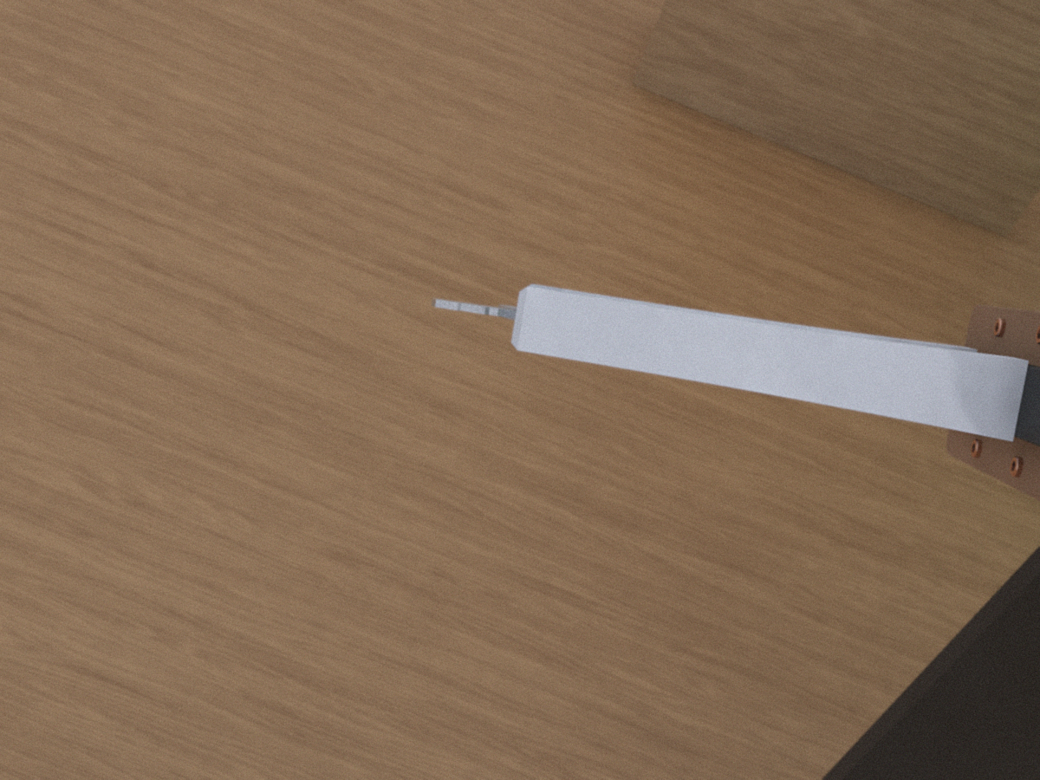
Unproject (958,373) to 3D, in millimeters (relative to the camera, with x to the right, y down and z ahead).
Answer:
(101, -4, 335)

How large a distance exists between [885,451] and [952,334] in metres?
0.301

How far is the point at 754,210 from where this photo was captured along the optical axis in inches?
87.80

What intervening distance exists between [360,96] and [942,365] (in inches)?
74.69

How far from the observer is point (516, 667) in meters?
1.587

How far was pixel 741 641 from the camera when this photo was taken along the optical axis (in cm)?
169.2

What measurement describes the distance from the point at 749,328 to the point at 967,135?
2053 millimetres

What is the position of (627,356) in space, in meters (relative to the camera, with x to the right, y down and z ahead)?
(0.025, -0.008, 0.341)

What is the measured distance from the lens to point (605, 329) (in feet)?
1.118

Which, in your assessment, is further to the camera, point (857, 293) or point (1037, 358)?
point (857, 293)

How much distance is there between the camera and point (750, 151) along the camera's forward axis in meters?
2.328

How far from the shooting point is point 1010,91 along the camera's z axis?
2182 mm

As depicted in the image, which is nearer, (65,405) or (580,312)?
(580,312)

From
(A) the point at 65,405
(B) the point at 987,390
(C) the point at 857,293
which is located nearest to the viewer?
(B) the point at 987,390

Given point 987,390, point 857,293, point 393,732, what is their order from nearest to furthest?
point 987,390, point 393,732, point 857,293

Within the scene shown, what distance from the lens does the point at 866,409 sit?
1.106 ft

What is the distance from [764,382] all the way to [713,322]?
0.060ft

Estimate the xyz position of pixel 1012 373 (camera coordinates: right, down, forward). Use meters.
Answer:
(0.113, -0.004, 0.334)

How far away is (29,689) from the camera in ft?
4.667

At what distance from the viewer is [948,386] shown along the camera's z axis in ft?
1.100

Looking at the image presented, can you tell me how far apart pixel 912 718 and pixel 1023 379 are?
0.606 meters

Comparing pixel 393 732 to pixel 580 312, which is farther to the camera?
pixel 393 732

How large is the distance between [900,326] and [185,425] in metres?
1.066
